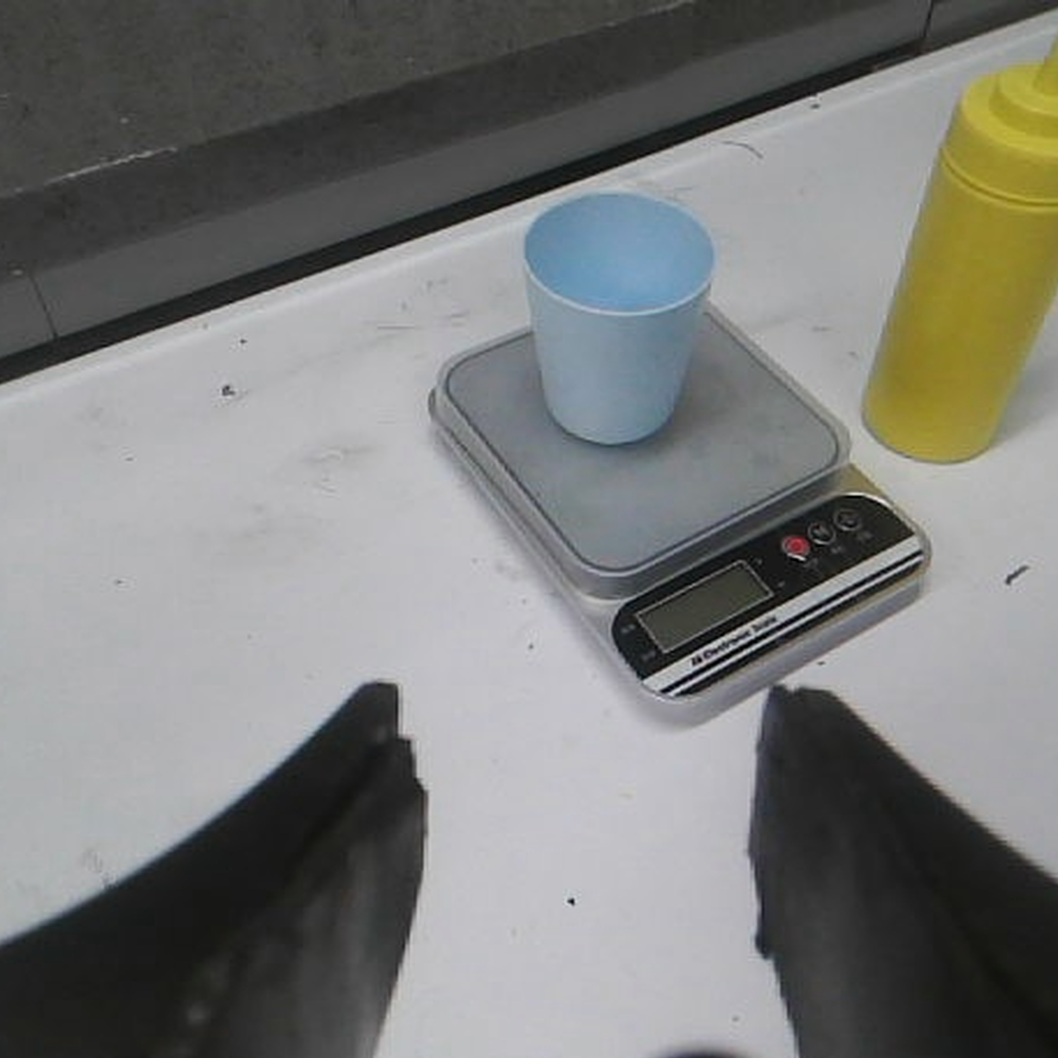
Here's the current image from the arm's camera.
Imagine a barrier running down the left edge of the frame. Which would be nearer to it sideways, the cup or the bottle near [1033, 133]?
the cup
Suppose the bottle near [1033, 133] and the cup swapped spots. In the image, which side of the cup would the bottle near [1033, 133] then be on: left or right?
left
